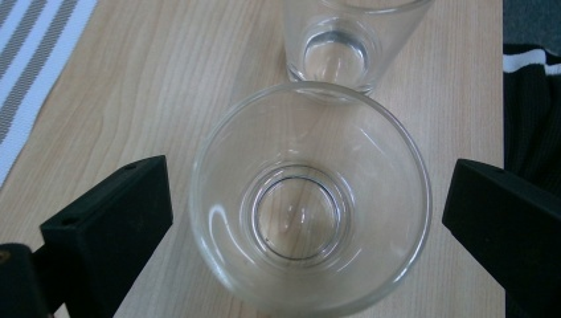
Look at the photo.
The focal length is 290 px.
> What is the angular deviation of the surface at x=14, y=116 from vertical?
90°.
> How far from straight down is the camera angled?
16°.
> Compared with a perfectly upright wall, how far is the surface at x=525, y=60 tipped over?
57°.
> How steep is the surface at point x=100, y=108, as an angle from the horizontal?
0°.
